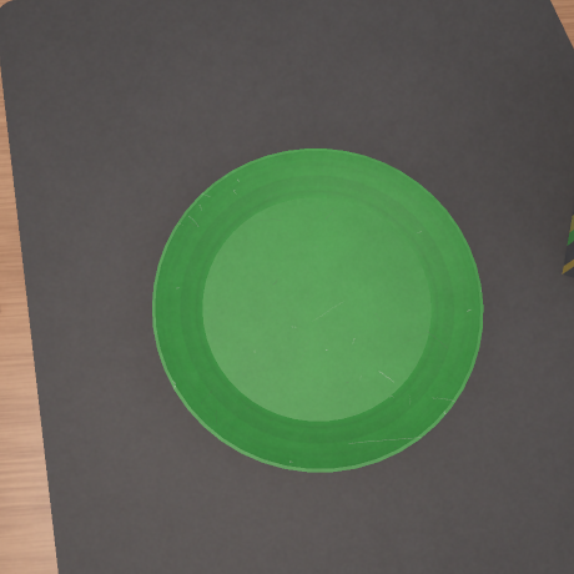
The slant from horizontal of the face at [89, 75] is 0 deg.
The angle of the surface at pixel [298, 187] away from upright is 59 deg.
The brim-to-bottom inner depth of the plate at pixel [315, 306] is 0.4 inches.
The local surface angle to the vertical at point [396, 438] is 55 deg.
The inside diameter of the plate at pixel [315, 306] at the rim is 5.1 inches.
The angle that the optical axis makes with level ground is 75 deg.
